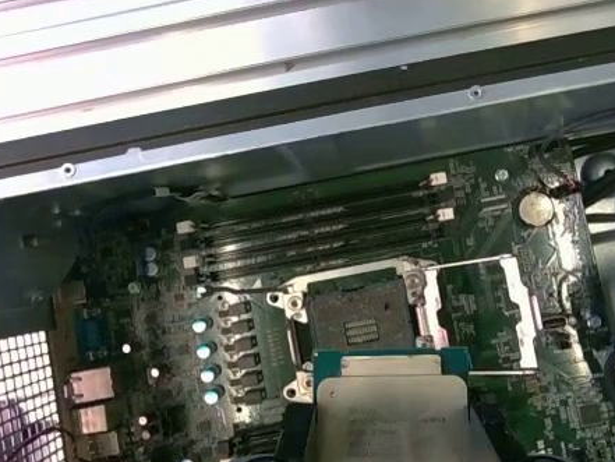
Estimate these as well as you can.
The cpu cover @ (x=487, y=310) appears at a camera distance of 31.7 cm.
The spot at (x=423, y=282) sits 31.6 cm from the camera.
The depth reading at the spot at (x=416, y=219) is 32.1 cm.
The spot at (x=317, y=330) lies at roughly 32.5 cm from the camera.
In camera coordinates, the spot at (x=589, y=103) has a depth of 25.0 cm.
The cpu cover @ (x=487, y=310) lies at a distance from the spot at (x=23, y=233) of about 24.3 cm.
